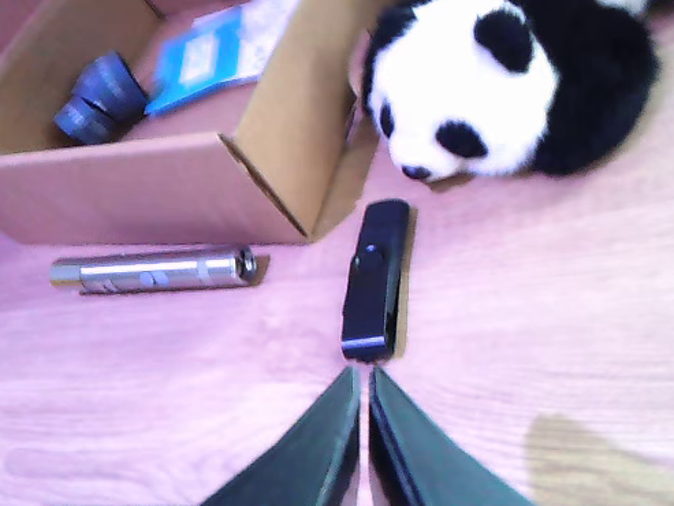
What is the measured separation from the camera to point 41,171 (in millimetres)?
280

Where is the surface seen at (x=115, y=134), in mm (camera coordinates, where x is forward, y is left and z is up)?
(396, 139, 74)

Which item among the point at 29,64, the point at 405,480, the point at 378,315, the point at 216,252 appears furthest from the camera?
the point at 29,64

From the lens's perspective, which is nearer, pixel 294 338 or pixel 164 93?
pixel 294 338

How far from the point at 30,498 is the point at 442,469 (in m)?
0.236

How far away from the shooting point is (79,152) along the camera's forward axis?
26.4cm

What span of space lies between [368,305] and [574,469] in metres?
0.088

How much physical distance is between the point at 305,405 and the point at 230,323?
0.193ft

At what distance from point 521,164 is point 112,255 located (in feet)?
0.656

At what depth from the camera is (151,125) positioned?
1.273ft

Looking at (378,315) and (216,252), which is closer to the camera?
(378,315)

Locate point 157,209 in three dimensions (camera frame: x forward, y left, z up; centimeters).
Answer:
(28.1, 8.0, 1.9)

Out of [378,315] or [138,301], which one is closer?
[378,315]

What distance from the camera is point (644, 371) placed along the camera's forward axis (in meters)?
0.187

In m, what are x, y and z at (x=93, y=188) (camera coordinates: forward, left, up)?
(0.280, 0.108, 0.029)

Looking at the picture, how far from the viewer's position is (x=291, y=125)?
26.0 cm

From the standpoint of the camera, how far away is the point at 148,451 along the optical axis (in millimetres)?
250

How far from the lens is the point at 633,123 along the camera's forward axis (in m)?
0.230

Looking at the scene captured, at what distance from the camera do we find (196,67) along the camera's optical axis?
39.2 cm

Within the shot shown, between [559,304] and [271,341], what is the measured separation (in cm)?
11.4

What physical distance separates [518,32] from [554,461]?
0.468 ft

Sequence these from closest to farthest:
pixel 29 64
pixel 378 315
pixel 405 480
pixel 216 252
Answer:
pixel 405 480 < pixel 378 315 < pixel 216 252 < pixel 29 64

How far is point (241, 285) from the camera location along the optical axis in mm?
281
